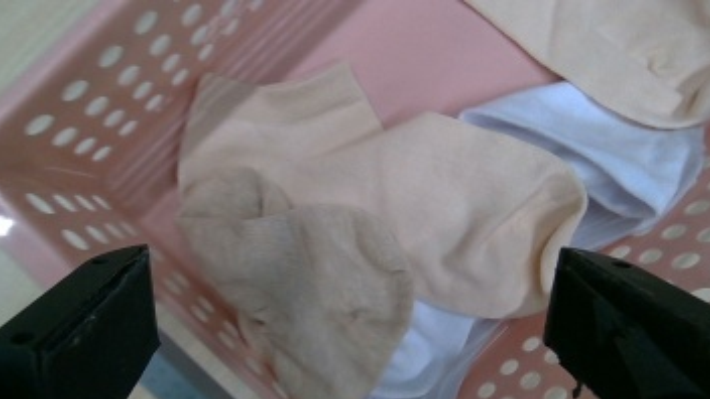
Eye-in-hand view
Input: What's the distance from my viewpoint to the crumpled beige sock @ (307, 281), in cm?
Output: 16.2 centimetres.
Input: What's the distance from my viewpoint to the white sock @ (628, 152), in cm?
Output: 19.4 centimetres.
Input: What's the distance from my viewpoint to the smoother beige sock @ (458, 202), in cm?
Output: 19.3 centimetres.
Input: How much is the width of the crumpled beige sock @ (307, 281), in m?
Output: 0.075 metres.
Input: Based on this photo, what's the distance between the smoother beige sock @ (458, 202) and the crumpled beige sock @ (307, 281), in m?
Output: 0.080 metres.
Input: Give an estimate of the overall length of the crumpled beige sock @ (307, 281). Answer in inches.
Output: 4.3 inches.
